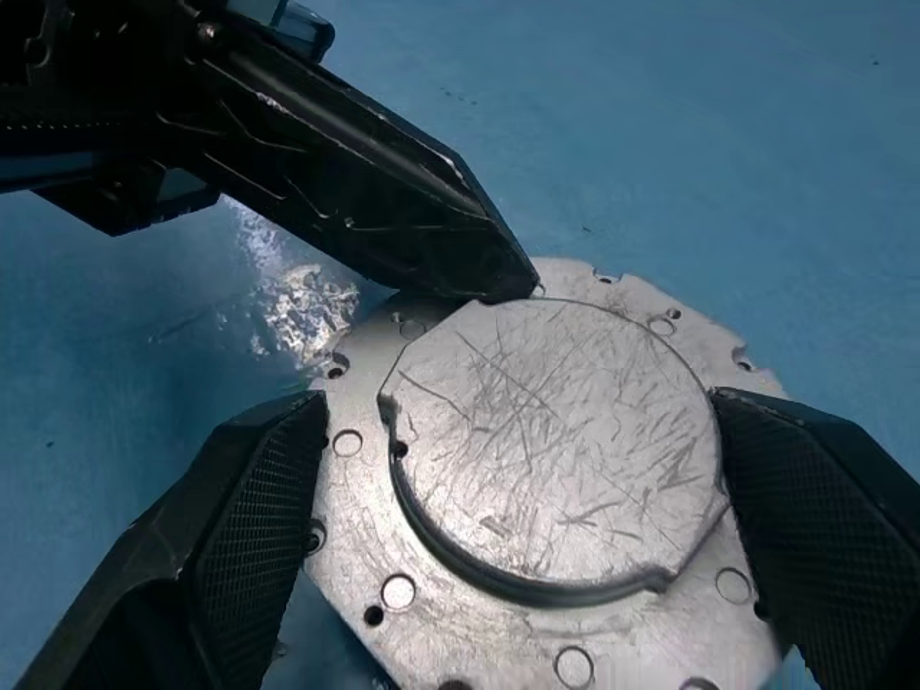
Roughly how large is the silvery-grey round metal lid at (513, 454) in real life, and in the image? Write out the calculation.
Real size ≈ 5.4 cm
Edges: (391, 470), (716, 429)
Size in the image = √((716 - 391)² + (470 - 429)²) = 328 px
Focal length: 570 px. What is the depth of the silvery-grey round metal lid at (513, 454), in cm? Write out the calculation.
Distance from the camera = focal length · real size / size in the image = 570 · 5.4 / 328 = 9.4 cm
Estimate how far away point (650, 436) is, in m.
0.093
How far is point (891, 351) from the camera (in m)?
0.159
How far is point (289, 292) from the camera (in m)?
0.170
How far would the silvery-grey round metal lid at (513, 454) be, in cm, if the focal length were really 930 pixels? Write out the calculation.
Distance from the camera = focal length · real size / size in the image = 930 · 5.4 / 328 = 15.3 cm
